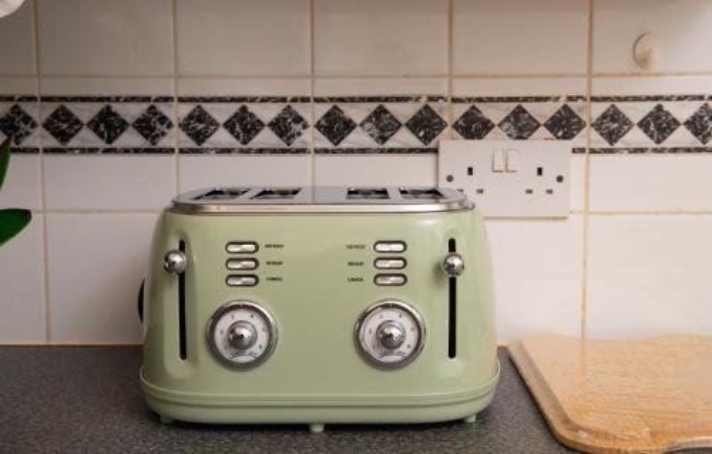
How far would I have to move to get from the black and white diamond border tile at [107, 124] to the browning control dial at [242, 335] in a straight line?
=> ~0.41 m
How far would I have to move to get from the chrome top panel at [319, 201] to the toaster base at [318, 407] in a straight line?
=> ~0.18 m
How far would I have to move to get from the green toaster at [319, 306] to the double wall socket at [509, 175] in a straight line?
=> ~0.37 m
